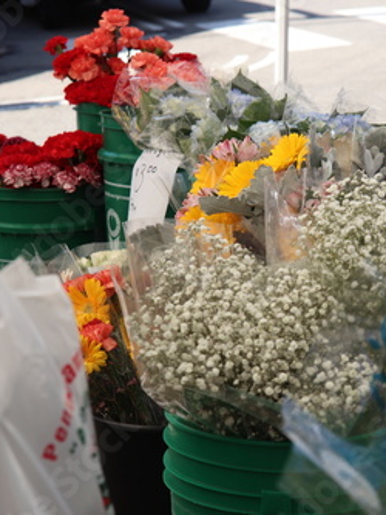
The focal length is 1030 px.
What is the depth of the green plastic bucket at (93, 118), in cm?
396.5
